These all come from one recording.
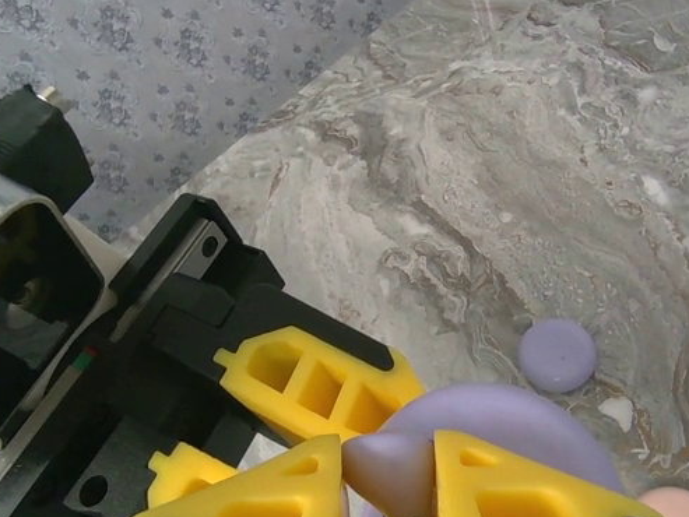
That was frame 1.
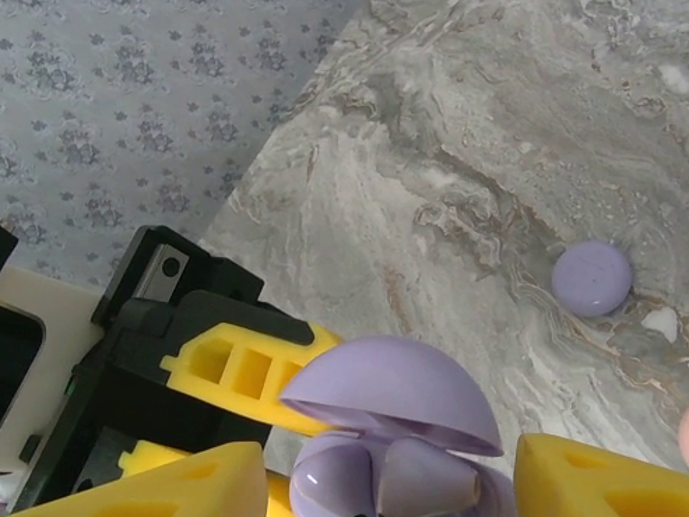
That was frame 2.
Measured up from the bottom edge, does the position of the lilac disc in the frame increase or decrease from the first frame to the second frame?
Increase
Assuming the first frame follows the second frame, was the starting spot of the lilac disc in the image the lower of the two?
No
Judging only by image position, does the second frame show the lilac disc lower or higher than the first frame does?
Higher
